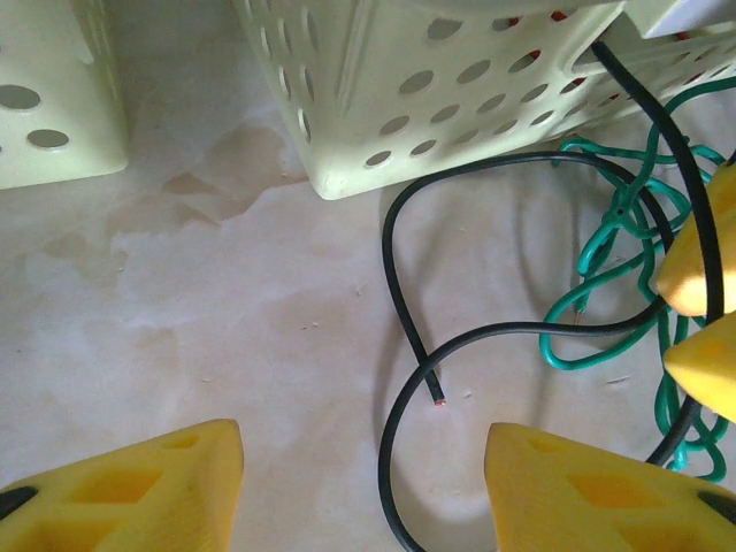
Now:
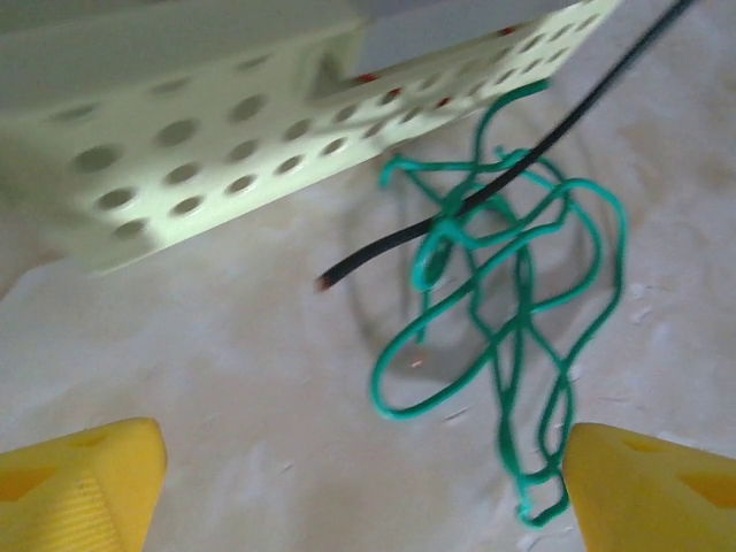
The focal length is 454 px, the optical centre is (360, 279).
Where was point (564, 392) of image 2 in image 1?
hidden
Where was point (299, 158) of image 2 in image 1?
[516, 122]
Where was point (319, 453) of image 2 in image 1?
[496, 388]
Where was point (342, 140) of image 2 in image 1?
[552, 113]
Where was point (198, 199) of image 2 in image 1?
[434, 143]
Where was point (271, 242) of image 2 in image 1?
[463, 198]
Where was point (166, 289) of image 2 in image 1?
[374, 223]
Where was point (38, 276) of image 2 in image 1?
[274, 195]
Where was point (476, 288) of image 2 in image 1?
[643, 269]
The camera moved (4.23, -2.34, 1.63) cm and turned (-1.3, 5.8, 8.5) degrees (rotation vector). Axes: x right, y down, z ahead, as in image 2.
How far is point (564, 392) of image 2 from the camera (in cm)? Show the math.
Same point in image 1: hidden, so can't triangulate
Depth ~ 14.7 cm
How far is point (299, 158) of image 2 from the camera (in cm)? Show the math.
Same point in image 1: (516, 122)
Lens distortion: small
Without the rotation = (516, 122) rotated by (1.3, -5.8, -8.5) degrees = (443, 97)
Shift in x = 443 - 299 = 144 px
Pixels from centre = 443 - 360 = 83 px
Depth = (focal length * move right - pixels from centre * move ahead) / shift = (454 * 4.23 - 83 * 1.63) / 144 = (1920.42 - 135.29) / 144 = 1785.13 / 144 = 12.4 cm
